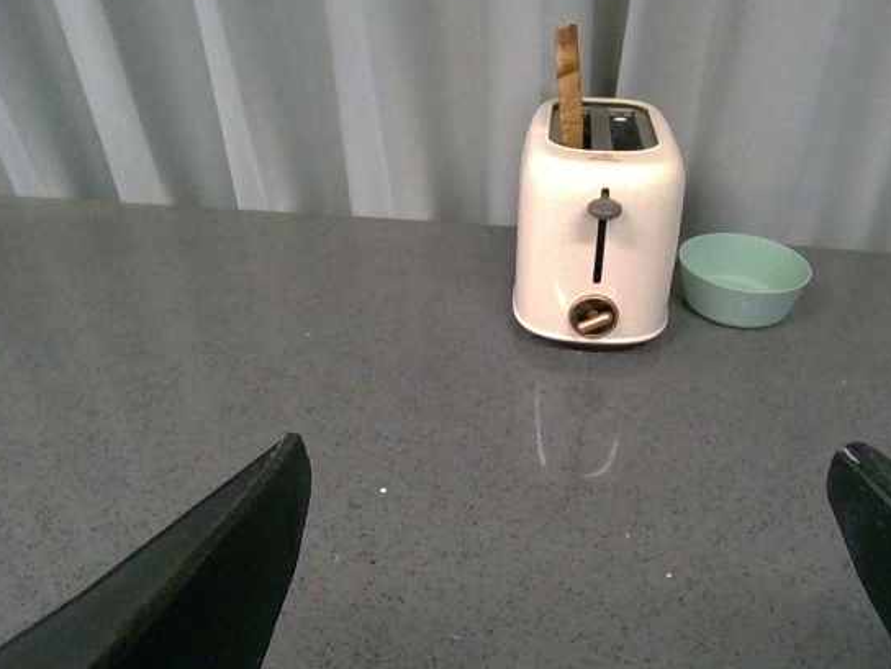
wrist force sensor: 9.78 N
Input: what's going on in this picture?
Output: a cream toaster with a slice of bread sticking out sits beside a light green bowl on a speckled grey surface, with a pale curtain behind and dark gripper fingers at the edges.
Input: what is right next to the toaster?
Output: a light green bowl
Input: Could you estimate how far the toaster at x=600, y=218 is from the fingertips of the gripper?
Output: 0.388 meters
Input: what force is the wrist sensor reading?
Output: 9.78 N
